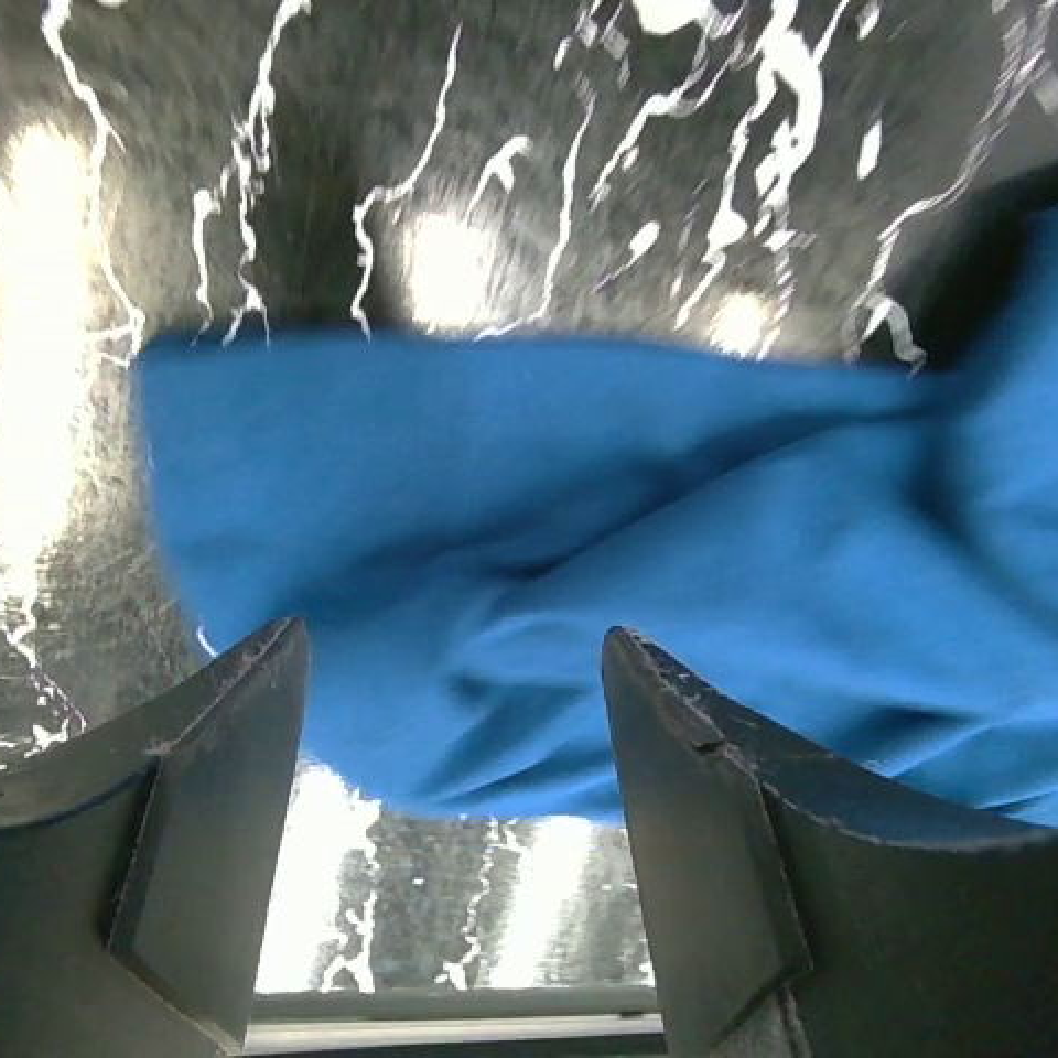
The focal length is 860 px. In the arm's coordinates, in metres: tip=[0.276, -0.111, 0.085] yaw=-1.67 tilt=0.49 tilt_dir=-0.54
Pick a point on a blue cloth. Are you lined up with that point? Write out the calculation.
Blue cloth: pixel (915, 567)
Going straight down, the gripper lands at: (392, 494)
Error right in the image ~ 0.138 m
Error up in the image ~ -0.021 m
Image right, in the arm's axes = (cos(yaw), sin(yaw)) = (cos(-1.67), sin(-1.67)) = (-0.099, -0.995)
Image up, in the arm's axes = (-sin(yaw), cos(yaw)) = (0.995, -0.099)
Move = error right * image right + error up * image up = 0.138 * (-0.099, -0.995) + (-0.021) * (0.995, -0.099) = (-0.035, -0.135) m
Target = tip + move = (0.276, -0.111) + (-0.035, -0.135) = (0.241, -0.246) m
Length of the move = sqrt((-0.035)**2 + (-0.135)**2) = 0.139 m
Lined up (within 0.02 m)? 0.139 >= 0.02, so no
